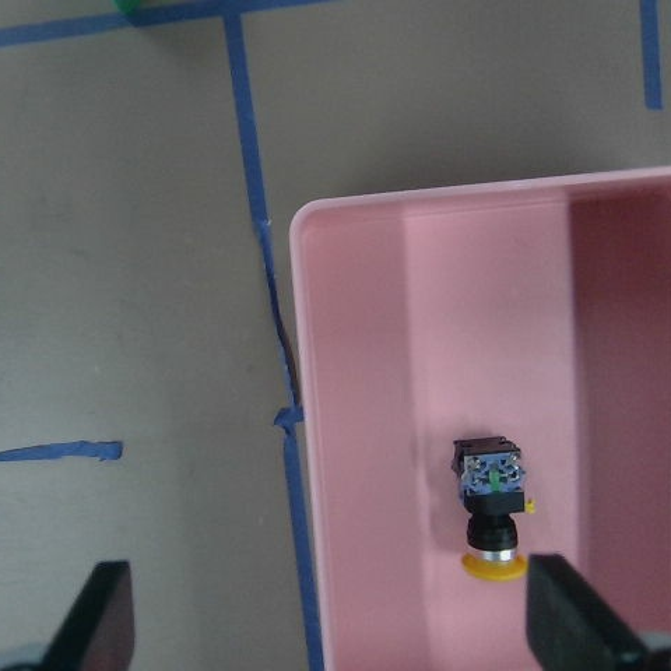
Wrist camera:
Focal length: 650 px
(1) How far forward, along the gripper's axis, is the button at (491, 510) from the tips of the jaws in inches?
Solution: 7.9
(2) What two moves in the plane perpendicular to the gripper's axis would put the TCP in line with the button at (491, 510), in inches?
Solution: right by 4.2, down by 2.4
